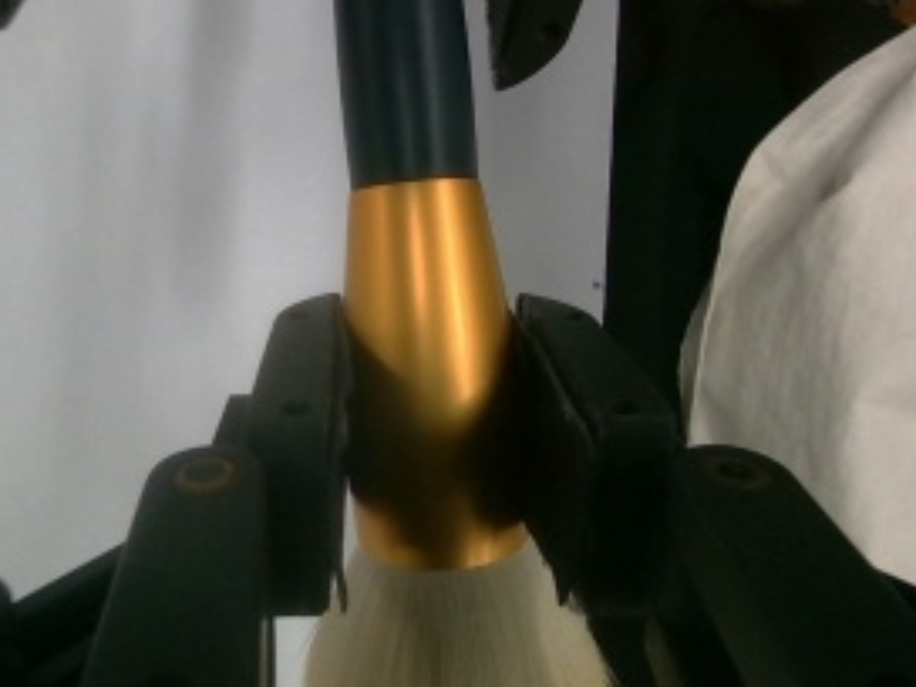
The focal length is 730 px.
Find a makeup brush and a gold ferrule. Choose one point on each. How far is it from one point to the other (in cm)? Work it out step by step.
Makeup brush: pixel (456, 638), depth ≈ 7.8 cm
Gold ferrule: pixel (426, 301), depth ≈ 7.9 cm
Difference across the image ≈ 3.6 cm
Depth difference = 7.9 − 7.8 = 0.1 cm
Total distance = √(difference across the image² + depth difference²) = √(3.6² + 0.1²) = 3.6 cm
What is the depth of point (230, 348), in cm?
17.9
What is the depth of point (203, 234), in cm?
18.3
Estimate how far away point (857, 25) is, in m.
0.29
